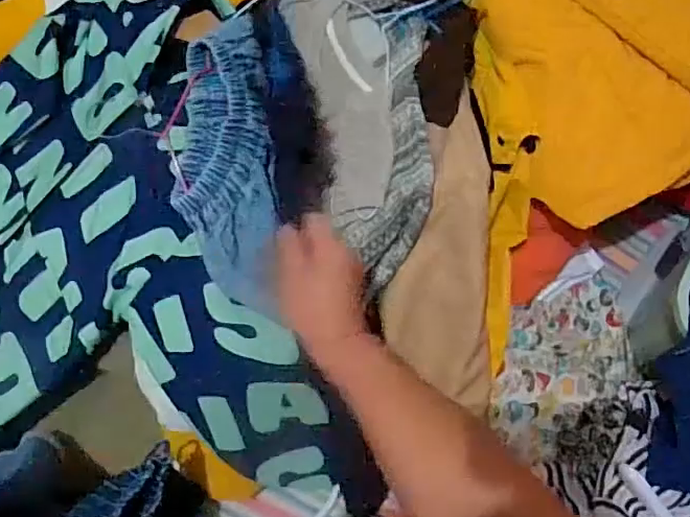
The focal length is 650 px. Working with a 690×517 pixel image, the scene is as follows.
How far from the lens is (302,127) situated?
66.8cm

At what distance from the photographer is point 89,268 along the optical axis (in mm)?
671

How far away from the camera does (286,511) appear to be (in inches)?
29.78

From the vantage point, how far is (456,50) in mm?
690

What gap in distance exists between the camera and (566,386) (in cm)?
79.6

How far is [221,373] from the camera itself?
632mm

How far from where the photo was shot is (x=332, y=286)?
50.5 cm

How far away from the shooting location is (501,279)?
0.758 meters

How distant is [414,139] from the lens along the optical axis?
0.650 meters
